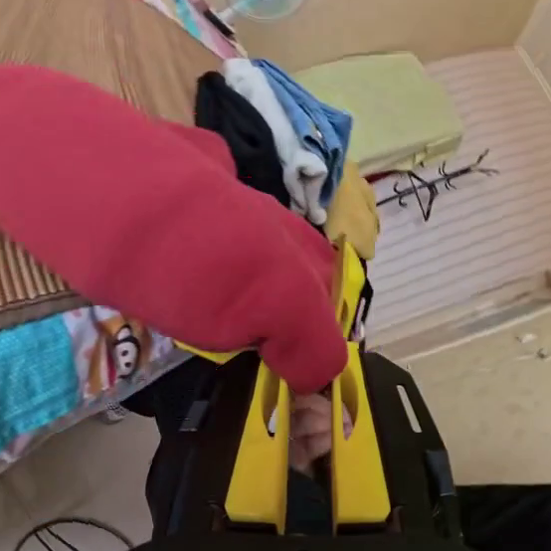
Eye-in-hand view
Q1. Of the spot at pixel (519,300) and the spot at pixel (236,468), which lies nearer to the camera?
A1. The spot at pixel (236,468)

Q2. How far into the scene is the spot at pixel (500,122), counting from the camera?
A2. 180 cm

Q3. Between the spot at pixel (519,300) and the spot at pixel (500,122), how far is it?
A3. 159 cm

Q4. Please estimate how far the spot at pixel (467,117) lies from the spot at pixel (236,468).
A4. 284 cm

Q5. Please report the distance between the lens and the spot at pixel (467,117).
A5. 190 cm

